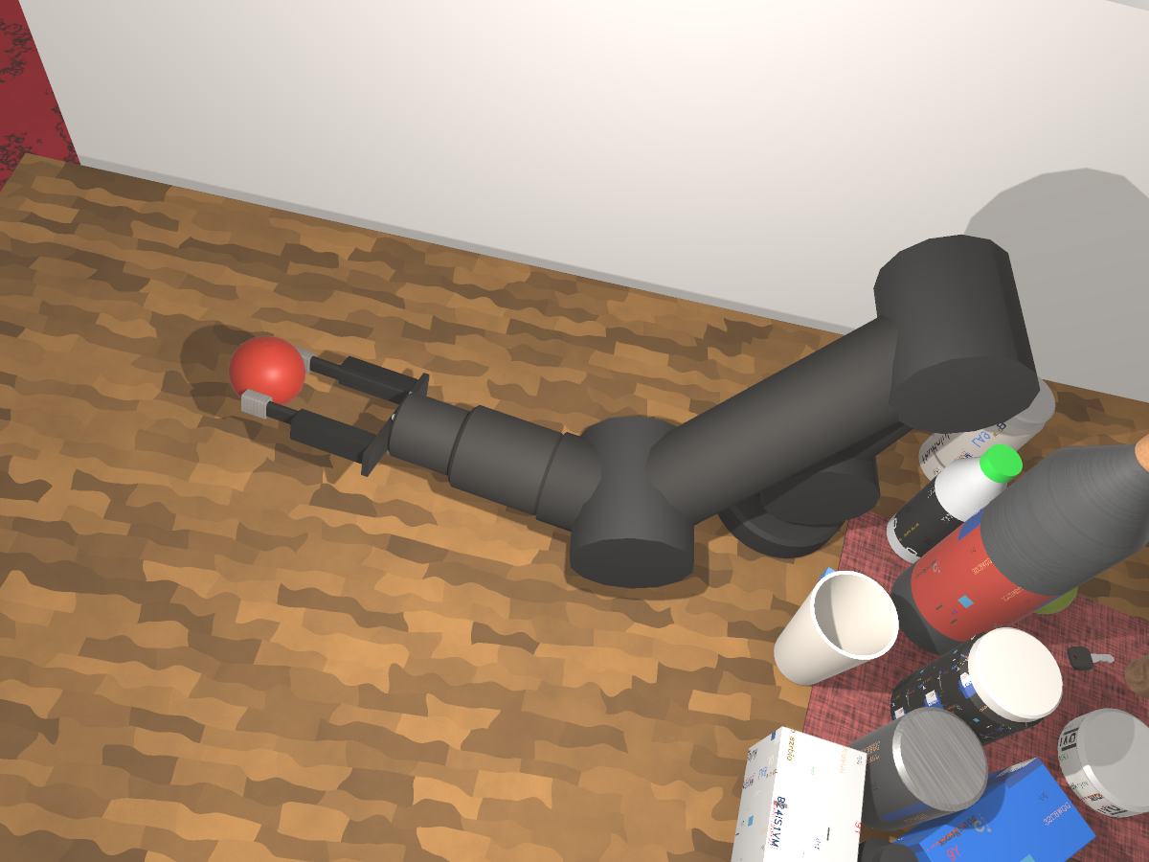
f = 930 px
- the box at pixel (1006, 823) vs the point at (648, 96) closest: The box at pixel (1006, 823)
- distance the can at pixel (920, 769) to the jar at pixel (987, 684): 79 millimeters
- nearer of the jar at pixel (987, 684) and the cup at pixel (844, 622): The jar
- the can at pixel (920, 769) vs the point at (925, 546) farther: The point at (925, 546)
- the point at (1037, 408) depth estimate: 831 millimeters
